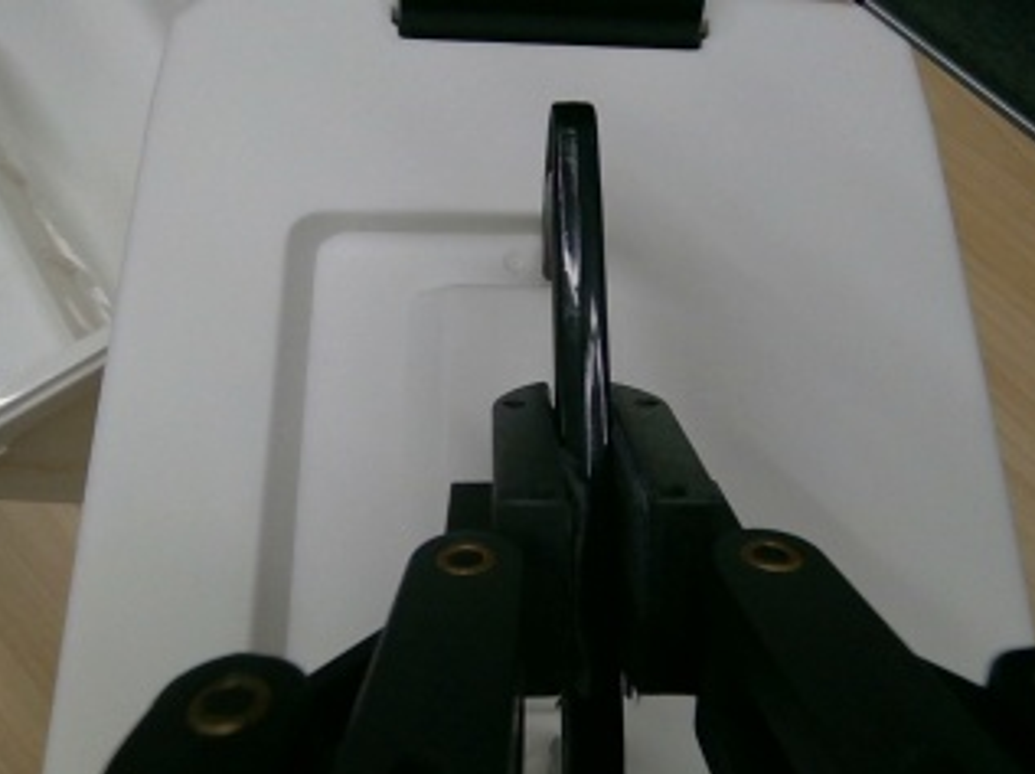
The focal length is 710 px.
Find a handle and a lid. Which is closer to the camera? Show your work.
Handle: at (576, 246), depth: about 9.2 cm
Lid: at (821, 259), depth: about 16.2 cm
Depths: 9.2 < 16.2
Closer to the camera: handle
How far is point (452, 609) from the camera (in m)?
0.063
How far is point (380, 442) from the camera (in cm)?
13.9
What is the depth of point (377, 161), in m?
0.159
